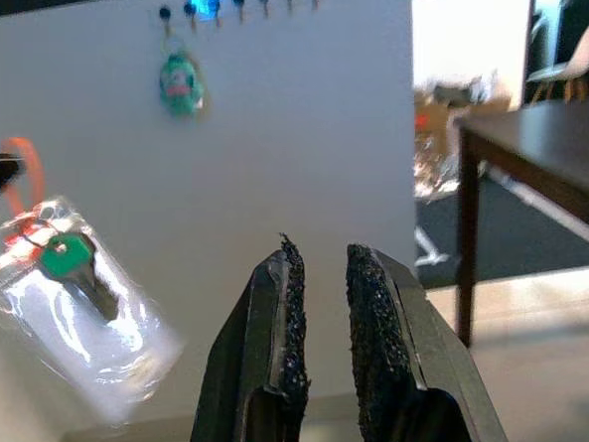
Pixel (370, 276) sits 4in from the camera.
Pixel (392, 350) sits 3in from the camera.
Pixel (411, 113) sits 28in from the camera.
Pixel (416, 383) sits 3in from the camera.
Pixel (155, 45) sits 25in from the camera.
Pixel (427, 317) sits 3in from the camera.
